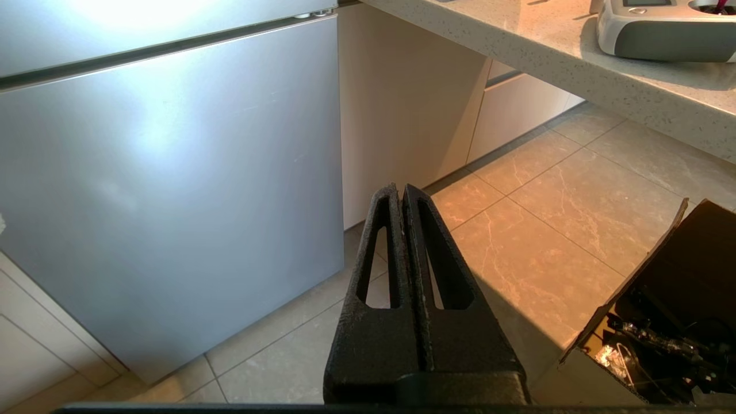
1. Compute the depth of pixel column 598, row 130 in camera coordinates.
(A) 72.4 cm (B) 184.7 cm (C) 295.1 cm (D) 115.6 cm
B
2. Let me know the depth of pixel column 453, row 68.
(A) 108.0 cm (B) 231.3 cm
A
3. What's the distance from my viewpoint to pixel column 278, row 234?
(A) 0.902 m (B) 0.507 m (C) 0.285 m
A
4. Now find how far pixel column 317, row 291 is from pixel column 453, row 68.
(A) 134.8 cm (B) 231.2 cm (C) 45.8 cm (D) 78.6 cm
D
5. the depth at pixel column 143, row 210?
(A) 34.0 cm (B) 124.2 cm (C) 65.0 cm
C
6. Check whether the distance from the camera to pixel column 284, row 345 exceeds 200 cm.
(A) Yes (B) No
B
